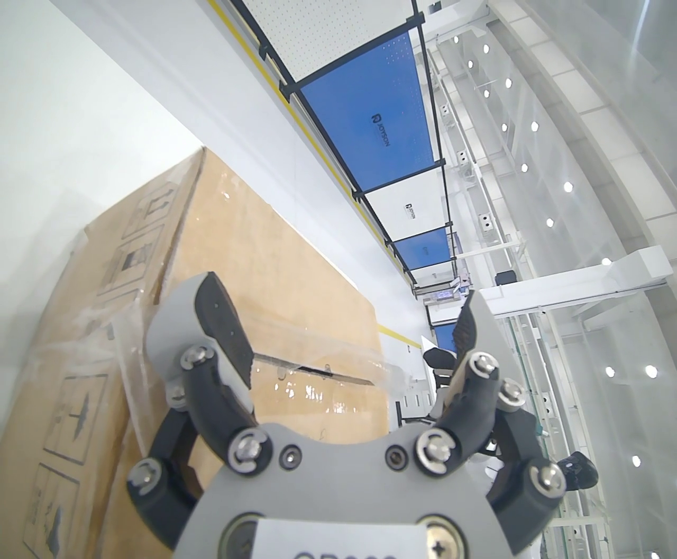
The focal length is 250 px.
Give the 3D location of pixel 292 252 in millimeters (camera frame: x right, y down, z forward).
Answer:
(-44, -23, 212)

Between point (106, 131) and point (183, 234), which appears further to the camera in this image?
point (106, 131)

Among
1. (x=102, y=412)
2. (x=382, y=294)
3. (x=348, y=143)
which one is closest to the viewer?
(x=102, y=412)

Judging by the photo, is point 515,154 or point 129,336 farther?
point 515,154

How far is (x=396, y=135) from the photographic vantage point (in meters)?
2.48

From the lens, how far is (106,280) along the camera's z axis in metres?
0.13

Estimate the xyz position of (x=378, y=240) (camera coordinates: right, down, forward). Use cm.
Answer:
(51.7, -60.8, 388.7)

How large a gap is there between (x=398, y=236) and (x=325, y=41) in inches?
108.71

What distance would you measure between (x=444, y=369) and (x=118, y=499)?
41.7 cm

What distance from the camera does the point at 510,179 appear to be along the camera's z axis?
6866 mm

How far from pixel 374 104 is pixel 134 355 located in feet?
8.65

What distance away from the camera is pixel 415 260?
4.93 m

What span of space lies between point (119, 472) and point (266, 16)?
2.40 m

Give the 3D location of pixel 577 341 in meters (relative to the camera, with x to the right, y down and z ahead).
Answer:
(6.111, 1.636, 6.309)

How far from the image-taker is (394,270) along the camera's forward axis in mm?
4468

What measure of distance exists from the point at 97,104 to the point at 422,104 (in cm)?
259.6

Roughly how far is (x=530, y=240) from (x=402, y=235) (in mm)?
4777

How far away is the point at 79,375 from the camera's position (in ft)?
0.35

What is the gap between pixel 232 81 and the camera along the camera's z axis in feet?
4.74

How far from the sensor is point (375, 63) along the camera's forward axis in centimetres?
189.3

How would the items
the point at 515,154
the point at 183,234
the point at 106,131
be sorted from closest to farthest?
the point at 183,234 < the point at 106,131 < the point at 515,154

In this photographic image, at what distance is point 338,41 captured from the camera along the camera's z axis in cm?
174.3

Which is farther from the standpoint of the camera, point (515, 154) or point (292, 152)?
point (515, 154)
